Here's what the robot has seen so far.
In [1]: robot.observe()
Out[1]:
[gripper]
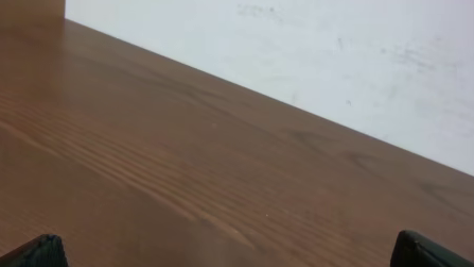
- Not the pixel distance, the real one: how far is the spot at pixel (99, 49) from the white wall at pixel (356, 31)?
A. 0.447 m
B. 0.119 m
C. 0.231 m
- A
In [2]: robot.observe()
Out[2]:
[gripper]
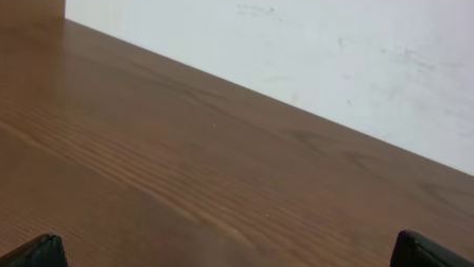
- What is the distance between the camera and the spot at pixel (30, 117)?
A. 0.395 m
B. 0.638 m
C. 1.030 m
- A
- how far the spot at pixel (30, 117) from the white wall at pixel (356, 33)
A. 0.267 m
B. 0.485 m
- B
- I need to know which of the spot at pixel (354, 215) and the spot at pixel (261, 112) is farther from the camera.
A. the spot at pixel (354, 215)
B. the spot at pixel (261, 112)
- B
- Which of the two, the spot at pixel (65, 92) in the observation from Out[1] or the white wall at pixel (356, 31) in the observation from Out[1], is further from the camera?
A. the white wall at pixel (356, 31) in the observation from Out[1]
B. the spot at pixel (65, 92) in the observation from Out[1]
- A
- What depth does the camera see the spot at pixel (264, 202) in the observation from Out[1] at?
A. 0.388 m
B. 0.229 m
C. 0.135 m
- A
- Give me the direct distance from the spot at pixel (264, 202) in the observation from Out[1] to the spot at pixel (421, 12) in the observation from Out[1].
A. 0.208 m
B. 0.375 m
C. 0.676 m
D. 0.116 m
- B
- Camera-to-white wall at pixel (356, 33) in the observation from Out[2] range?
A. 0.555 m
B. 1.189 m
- A
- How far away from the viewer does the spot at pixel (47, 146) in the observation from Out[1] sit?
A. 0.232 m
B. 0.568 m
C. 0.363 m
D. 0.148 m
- C
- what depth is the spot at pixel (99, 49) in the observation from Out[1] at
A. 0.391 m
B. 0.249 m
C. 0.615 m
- C
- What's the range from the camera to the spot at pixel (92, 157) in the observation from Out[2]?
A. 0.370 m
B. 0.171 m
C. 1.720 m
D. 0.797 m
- A
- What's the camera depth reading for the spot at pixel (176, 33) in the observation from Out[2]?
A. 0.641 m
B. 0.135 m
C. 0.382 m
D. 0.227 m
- A
